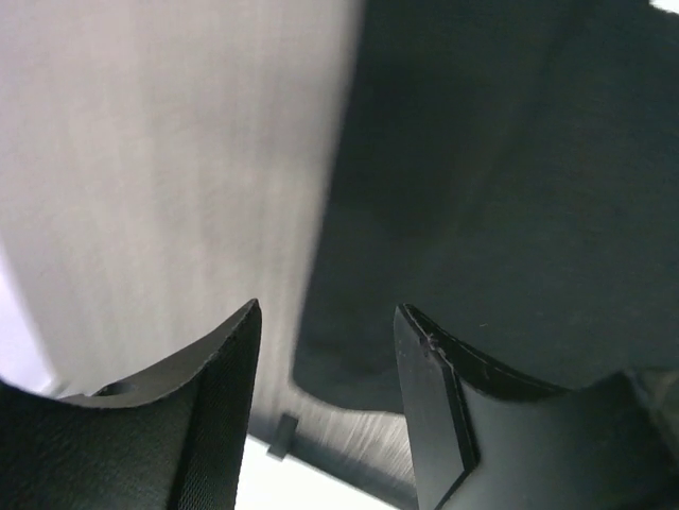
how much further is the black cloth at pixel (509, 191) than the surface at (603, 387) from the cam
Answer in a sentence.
Relative to the camera, the black cloth at pixel (509, 191) is deeper than the surface at (603, 387) by 0.114m.
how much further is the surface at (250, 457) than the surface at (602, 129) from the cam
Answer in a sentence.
Relative to the camera, the surface at (250, 457) is deeper than the surface at (602, 129) by 0.164m.
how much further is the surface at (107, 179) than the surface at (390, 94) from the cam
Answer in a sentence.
Relative to the camera, the surface at (107, 179) is deeper than the surface at (390, 94) by 0.080m.
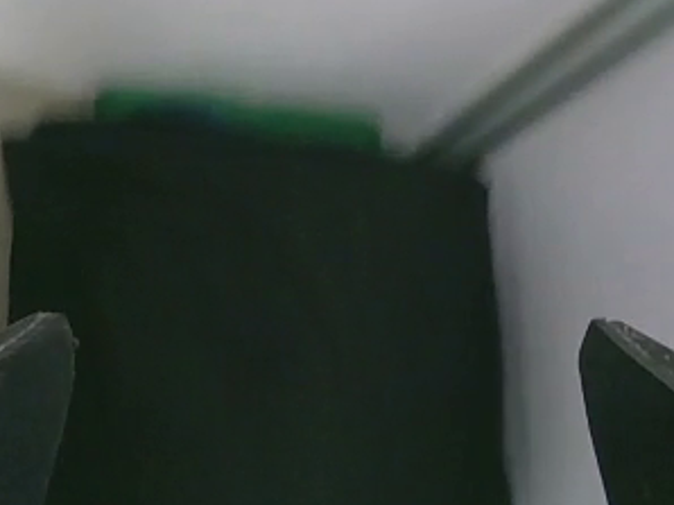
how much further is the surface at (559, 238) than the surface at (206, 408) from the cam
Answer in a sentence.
Relative to the camera, the surface at (559, 238) is deeper than the surface at (206, 408) by 0.106m.
